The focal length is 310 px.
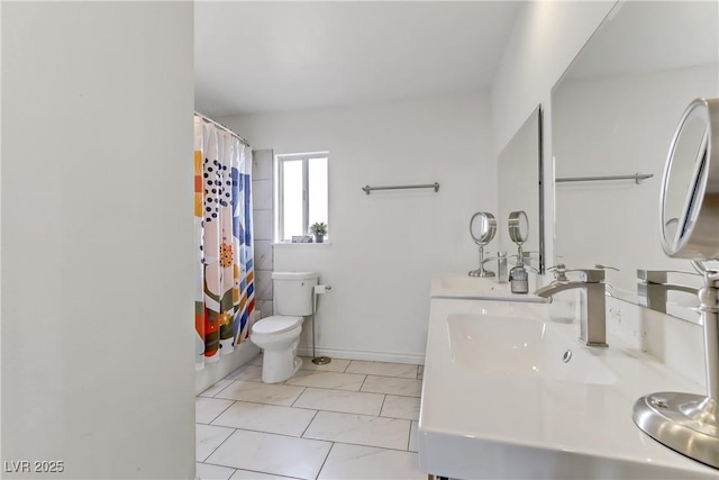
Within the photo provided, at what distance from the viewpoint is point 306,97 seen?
8.96 ft

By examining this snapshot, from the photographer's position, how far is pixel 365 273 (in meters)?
2.85

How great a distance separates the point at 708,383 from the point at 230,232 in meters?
2.71

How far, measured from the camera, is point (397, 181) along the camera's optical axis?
2.78 meters

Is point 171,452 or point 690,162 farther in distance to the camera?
point 171,452

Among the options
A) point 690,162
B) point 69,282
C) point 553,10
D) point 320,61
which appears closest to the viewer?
point 690,162

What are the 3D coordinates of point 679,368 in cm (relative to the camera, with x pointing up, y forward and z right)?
(-26, 64, 66)

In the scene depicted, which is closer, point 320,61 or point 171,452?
point 171,452

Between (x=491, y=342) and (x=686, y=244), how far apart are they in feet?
2.54

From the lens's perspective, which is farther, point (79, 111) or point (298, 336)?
point (298, 336)

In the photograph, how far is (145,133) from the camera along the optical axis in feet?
2.72

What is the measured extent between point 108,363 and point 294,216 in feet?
8.20

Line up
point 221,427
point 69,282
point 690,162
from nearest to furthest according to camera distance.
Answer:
point 690,162 → point 69,282 → point 221,427

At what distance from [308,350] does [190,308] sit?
84.3 inches

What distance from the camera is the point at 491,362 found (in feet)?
3.31

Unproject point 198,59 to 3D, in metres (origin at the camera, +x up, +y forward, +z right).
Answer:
(1.26, 2.15, -1.12)

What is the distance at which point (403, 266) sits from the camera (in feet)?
9.09

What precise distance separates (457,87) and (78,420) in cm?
288

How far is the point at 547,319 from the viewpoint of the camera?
3.51ft

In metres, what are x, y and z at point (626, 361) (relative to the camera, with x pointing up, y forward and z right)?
(-0.28, 0.70, 0.61)

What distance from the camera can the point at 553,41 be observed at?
4.26ft

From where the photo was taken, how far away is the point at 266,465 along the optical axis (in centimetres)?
152

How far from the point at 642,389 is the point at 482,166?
230 cm
